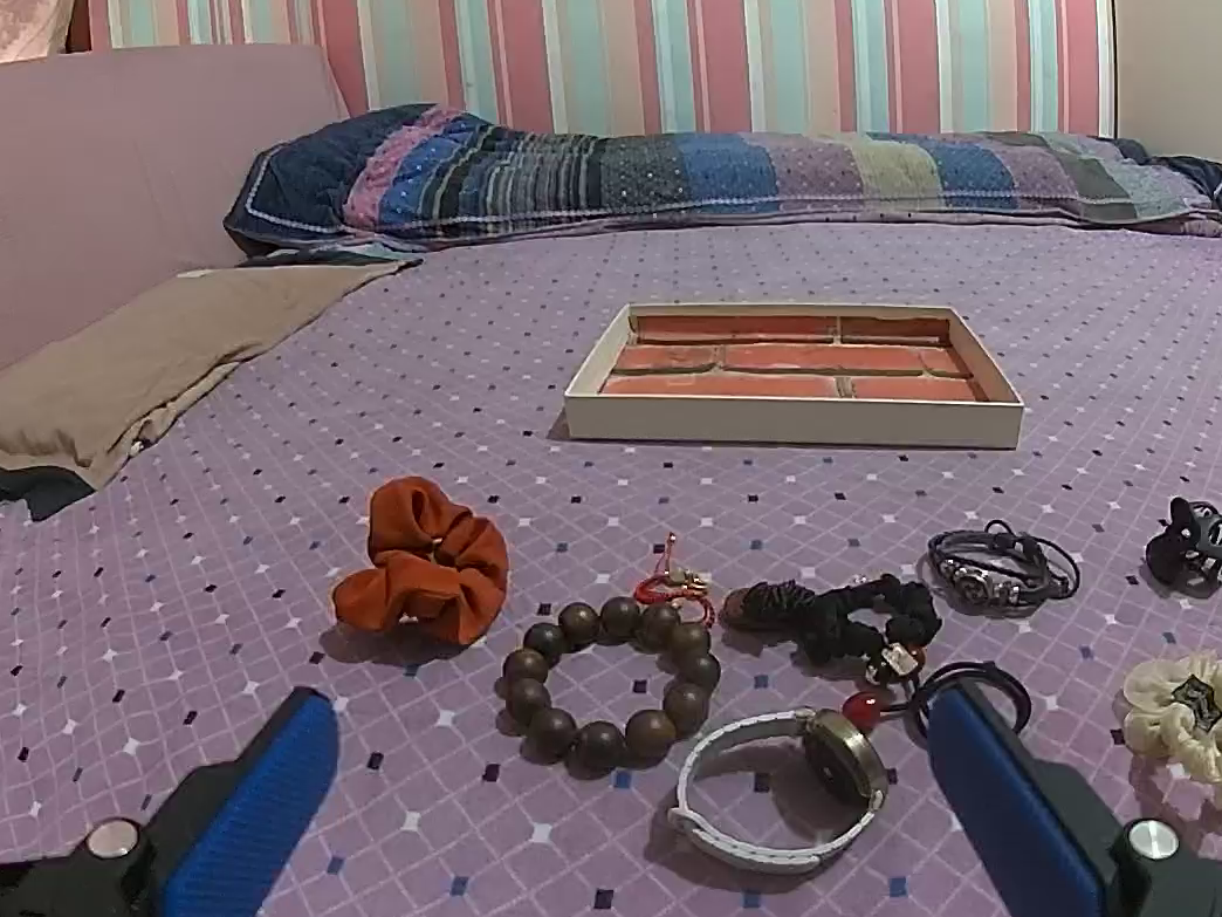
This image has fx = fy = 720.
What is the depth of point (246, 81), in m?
1.34
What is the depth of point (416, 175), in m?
1.37
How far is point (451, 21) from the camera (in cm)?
167.8
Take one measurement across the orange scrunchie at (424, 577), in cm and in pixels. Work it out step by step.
True size ≈ 7.7 cm
Edge pixels: (366, 545), (505, 602)
Size in pixels = √((505 − 366)² + (602 − 545)²) = 150 px
